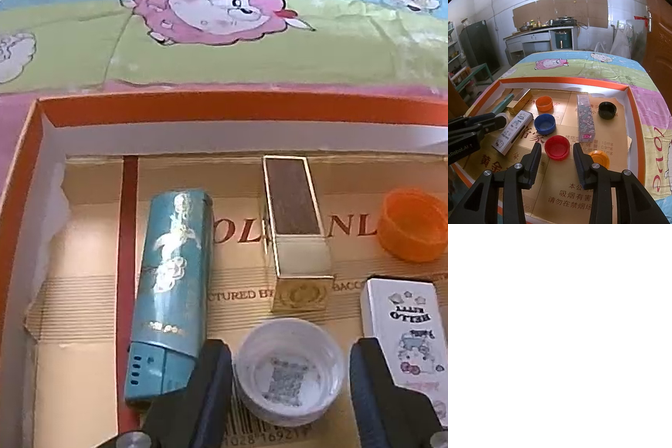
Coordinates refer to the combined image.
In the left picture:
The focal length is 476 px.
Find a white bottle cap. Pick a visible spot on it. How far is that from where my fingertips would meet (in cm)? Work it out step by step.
Where the fingertips would meet: at (294, 353), depth ≈ 13.1 cm
White bottle cap: at (290, 380), depth ≈ 12.9 cm
Ahead = object depth - fingertip depth = 12.9 - 13.1 = -0.2 cm
Right of the fingertips ≈ -0.1 cm
Down from the fingertips ≈ 0.7 cm
Distance = √(ahead² + right² + down²) = √((-0.2)² + (-0.1)² + 0.7²) = 0.7 cm
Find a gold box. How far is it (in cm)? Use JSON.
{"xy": [296, 240], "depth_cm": 15.0}
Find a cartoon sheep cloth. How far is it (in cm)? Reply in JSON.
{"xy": [222, 16], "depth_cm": 30.3}
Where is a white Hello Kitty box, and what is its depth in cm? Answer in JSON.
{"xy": [412, 348], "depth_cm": 13.5}
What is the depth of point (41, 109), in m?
0.161
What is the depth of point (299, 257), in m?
0.146
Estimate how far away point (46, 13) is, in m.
0.279
